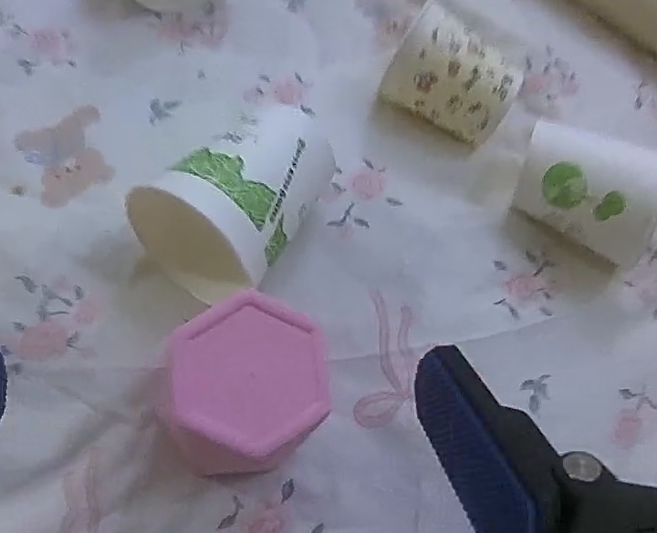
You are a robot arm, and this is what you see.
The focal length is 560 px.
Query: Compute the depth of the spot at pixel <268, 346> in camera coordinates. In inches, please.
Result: Maybe 7 inches.
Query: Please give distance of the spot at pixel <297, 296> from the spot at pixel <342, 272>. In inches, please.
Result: Around 1 inch.
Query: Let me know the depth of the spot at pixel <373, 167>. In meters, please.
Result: Somewhere near 0.31 meters.
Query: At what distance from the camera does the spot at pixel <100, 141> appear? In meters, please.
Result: Maybe 0.29 meters.
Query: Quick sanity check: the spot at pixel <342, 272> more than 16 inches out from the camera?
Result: nope
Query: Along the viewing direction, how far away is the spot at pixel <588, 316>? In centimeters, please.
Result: 29 centimeters, roughly.
